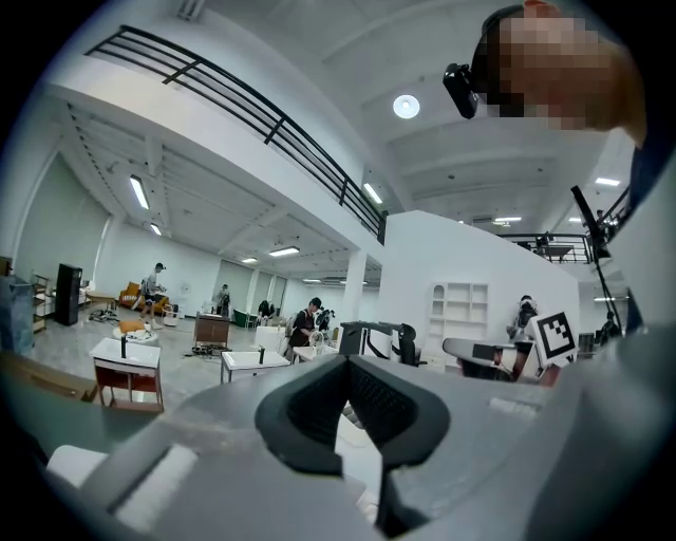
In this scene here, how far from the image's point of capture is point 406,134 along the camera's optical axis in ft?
10.663

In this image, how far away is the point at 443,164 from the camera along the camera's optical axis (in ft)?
12.083

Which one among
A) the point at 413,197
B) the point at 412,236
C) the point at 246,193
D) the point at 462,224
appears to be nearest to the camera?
the point at 246,193

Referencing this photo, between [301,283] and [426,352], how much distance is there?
4.673 meters

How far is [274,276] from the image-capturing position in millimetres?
5380

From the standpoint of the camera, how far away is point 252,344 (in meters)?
3.806

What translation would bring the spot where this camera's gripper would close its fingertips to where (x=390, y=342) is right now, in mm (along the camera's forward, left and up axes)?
(1855, -622, -828)

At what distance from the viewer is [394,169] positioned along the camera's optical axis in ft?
13.544

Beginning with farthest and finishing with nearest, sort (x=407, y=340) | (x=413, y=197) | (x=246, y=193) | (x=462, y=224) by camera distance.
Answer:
(x=413, y=197) > (x=462, y=224) > (x=246, y=193) > (x=407, y=340)

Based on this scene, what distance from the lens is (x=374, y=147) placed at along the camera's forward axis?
3230mm

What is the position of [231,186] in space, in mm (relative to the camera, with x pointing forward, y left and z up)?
(1773, 1529, 1243)

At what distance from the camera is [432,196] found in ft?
16.490

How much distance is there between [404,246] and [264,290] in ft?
15.047

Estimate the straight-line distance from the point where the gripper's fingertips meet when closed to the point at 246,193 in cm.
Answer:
260.9

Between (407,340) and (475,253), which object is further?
(475,253)

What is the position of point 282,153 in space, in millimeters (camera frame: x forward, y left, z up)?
(1736, 795, 1628)

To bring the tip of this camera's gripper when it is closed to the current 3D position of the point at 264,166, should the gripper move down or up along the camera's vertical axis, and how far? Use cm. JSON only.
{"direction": "up", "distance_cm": 122.1}

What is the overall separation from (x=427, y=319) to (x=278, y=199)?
9.663 feet

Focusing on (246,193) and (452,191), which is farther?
(452,191)

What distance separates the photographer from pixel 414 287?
2873 mm

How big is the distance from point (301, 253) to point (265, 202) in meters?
2.269

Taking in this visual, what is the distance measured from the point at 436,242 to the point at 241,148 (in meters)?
3.320

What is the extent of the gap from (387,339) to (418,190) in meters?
5.485

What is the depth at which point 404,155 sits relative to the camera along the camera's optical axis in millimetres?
3947

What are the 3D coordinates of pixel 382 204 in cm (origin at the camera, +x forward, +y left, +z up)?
(572.2, -155.4, 276.2)

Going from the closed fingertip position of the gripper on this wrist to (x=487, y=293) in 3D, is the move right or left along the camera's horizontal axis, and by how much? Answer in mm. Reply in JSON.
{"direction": "right", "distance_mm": 2284}
